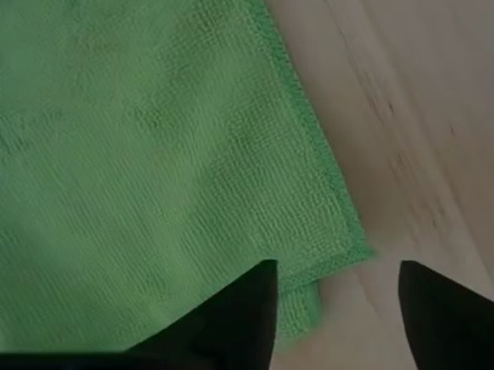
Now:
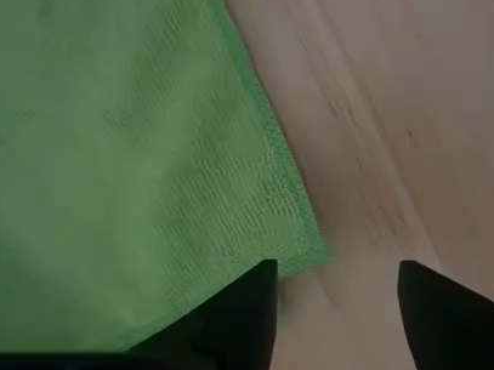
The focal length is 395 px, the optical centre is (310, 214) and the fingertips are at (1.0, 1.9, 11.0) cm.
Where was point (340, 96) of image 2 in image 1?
[381, 92]
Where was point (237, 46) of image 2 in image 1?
[275, 42]
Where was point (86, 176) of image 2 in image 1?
[119, 177]
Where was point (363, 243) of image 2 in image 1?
[404, 240]
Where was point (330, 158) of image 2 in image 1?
[371, 154]
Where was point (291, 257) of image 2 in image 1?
[333, 256]
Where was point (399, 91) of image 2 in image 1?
[442, 86]
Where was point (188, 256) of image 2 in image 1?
[225, 257]
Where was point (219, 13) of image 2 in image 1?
[256, 8]
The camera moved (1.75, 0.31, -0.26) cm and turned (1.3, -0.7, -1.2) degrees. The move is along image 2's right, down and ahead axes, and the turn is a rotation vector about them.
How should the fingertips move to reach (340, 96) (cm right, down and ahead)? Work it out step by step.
Match in image 1: (381, 92)
Lens distortion: small
Corrected for the turn = (381, 92) rotated by (-1.3, 0.7, 1.2) degrees = (388, 103)
Shift in x = 388 - 340 = 48 px
Pixels from centre = 388 - 310 = 78 px
Depth = (focal length * move right - pixels from centre * move ahead) / shift = (395 * 1.75 - 78 * (-0.26)) / 48 = (691.25 - (-20.28)) / 48 = 711.53 / 48 = 14.8 cm
Right of the camera = (x - centre x) * depth / focal length = (340 - 310) * 14.8 / 395 = 1.1 cm
Down from the camera = (y - centre y) * depth / focal length = (96 - 214) * 14.8 / 395 = -4.4 cm
Offset = (right, down, depth) - fingertips = (1.1, -4.4, 14.8) - (1.0, 1.9, 11.0) = (0.1, -6.3, 3.8) cm
Between the fingers? no
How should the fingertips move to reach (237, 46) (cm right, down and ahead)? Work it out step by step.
Match in image 1: (275, 42)
Lens distortion: small
Corrected for the turn = (275, 42) rotated by (-1.3, 0.7, 1.2) degrees = (284, 52)
Shift in x = 284 - 237 = 47 px
Pixels from centre = 284 - 310 = -26 px
Depth = (focal length * move right - pixels from centre * move ahead) / shift = (395 * 1.75 - (-26) * (-0.26)) / 47 = (691.25 - 6.76) / 47 = 684.49 / 47 = 14.6 cm
Right of the camera = (x - centre x) * depth / focal length = (237 - 310) * 14.6 / 395 = -2.7 cm
Down from the camera = (y - centre y) * depth / focal length = (46 - 214) * 14.6 / 395 = -6.2 cm
Offset = (right, down, depth) - fingertips = (-2.7, -6.2, 14.6) - (1.0, 1.9, 11.0) = (-3.7, -8.1, 3.6) cm
Between the fingers? no
